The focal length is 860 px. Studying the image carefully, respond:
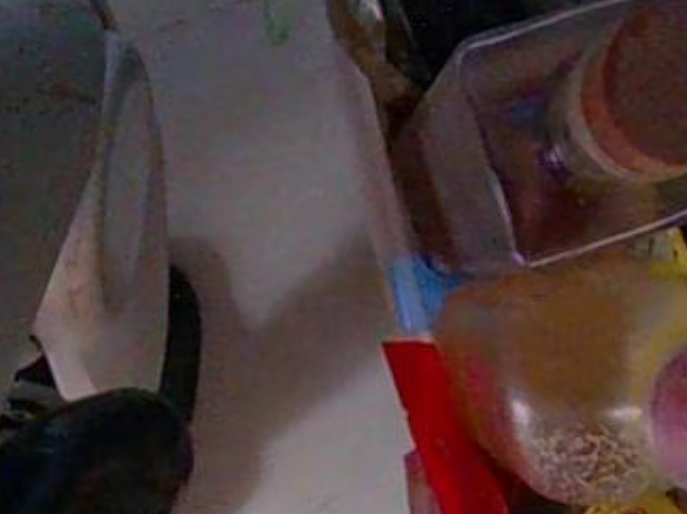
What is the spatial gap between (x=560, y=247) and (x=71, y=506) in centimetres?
17.0

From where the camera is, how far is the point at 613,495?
244mm

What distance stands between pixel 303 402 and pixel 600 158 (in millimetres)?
444

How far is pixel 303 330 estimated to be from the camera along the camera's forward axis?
0.610 meters

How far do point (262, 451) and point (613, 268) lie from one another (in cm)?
40.4

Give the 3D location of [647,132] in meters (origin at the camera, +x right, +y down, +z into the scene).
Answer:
(0.062, -0.025, 0.177)

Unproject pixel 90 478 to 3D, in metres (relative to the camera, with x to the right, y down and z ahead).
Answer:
(-0.022, 0.020, 0.075)

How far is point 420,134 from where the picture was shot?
0.292m

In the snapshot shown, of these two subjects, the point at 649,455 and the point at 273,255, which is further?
the point at 273,255

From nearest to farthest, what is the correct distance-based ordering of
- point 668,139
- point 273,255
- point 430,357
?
point 668,139 → point 430,357 → point 273,255

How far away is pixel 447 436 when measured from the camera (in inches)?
11.52

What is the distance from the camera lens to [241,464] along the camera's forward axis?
1.975ft

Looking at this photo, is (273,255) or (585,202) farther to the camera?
(273,255)

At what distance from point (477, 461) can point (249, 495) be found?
1.123 feet

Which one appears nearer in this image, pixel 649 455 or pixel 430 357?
pixel 649 455

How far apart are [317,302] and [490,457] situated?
0.328 meters

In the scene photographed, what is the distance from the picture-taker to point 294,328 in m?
0.609

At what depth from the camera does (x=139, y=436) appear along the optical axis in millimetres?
87

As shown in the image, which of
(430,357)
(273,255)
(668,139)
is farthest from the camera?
(273,255)

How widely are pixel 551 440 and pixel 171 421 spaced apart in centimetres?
16.9

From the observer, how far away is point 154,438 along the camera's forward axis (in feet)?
0.296

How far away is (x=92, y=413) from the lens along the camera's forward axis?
8.4cm

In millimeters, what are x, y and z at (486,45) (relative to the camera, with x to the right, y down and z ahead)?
(37, -54, 228)
